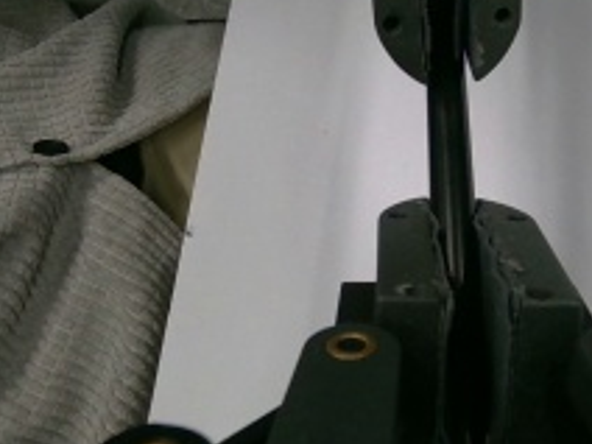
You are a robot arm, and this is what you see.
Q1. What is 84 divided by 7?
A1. 12.

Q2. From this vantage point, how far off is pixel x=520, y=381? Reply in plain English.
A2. Maybe 7.3 centimeters.

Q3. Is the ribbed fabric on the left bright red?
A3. No, it's grey.

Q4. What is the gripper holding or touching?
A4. A thin black rod.

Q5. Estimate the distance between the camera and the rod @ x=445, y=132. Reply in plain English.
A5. Depth: 9.1 centimeters.

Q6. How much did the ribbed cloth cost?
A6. Can't tell from the photo.

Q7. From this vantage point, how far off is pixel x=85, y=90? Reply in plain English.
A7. Maybe 30.7 centimeters.

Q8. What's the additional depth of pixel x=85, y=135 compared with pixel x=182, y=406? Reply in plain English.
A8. It's 10.7 centimeters deeper.

